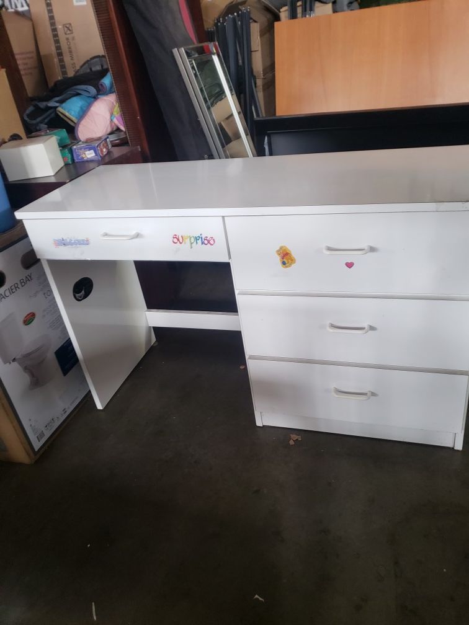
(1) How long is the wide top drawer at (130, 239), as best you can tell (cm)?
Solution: 53 cm
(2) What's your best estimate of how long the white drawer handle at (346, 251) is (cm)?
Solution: 12 cm
